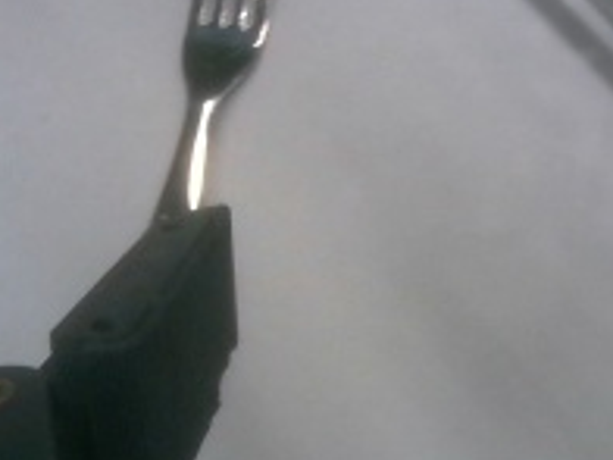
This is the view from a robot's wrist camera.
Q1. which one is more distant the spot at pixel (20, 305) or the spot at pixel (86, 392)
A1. The spot at pixel (20, 305).

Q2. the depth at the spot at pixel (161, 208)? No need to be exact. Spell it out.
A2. Nineteen centimetres.

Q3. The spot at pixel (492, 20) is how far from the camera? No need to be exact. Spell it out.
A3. Nineteen centimetres.

